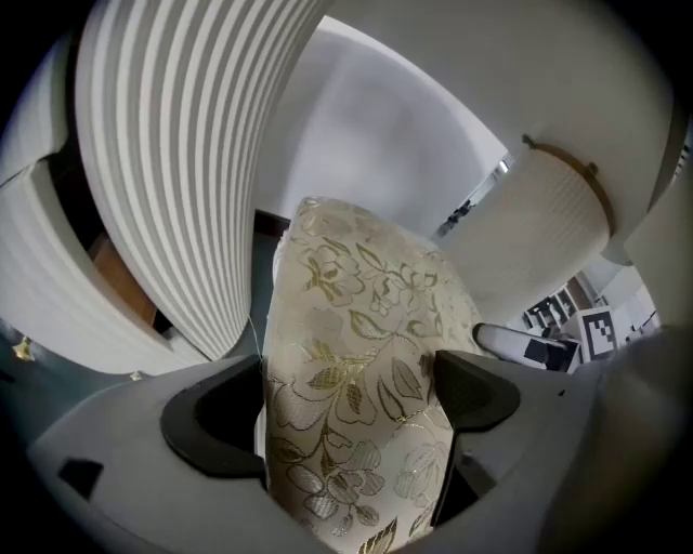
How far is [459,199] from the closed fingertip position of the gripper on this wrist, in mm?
610

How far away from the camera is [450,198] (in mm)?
479

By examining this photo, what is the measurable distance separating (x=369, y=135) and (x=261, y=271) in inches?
20.44

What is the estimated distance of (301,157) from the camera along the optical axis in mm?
390

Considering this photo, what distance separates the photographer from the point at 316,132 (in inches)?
13.42

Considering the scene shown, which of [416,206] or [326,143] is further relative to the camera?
[416,206]

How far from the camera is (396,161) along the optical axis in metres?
0.407

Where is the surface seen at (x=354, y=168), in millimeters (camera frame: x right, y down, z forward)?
(11, -311, 426)

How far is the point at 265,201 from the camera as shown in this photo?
0.477m

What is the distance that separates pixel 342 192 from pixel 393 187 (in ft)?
0.528

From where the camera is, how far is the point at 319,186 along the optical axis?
46.6cm

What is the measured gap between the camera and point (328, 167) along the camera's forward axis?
421 mm

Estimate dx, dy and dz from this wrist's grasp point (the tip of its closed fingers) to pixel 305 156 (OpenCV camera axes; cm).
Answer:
(-13.3, -38.5, 27.9)

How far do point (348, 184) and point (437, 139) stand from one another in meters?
0.296

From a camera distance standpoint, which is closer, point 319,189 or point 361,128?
point 361,128

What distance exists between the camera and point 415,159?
40.0 centimetres

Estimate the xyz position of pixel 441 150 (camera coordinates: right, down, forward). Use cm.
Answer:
(26.2, -36.1, 37.2)

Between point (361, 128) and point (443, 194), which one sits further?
point (443, 194)

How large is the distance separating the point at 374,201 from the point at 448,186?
255mm

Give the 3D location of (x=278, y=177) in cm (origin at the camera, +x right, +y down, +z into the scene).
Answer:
(-21.5, -29.2, 42.5)

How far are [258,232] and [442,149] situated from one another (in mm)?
675

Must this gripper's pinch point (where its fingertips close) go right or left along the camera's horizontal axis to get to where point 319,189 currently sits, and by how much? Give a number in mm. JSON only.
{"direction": "left", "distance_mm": 104}

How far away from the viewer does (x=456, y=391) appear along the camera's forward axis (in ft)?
0.268

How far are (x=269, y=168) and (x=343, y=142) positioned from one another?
8.81 inches
